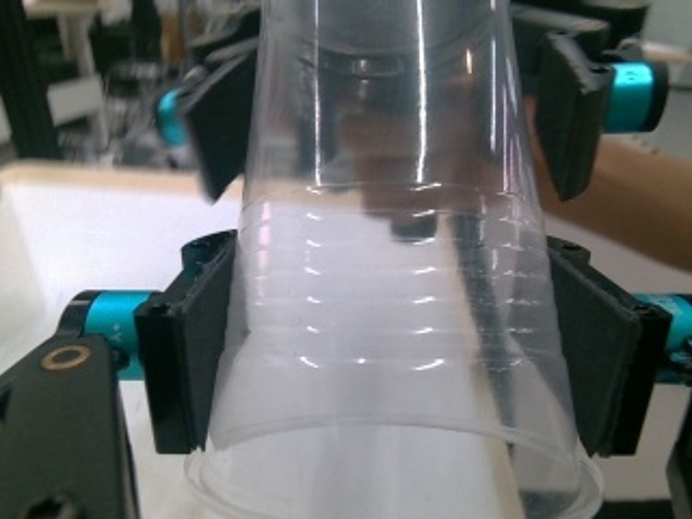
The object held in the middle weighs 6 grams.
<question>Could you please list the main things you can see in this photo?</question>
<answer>Clear cup, black gripper pads, teal cylindrical parts, white surface</answer>
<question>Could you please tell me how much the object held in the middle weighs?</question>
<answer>It weighs 6 grams.</answer>
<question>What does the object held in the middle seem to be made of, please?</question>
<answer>Clear plastic</answer>
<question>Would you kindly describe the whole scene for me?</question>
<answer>A see-through, ridged cup is held upside down between black pads, with teal cylindrical parts on either side. Behind it is a white surface with a light tan edge, and the background is blurry and cluttered.</answer>
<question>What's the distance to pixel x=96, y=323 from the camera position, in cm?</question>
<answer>From the look of it, pixel x=96, y=323 is 8.0 centimeters from the camera.</answer>
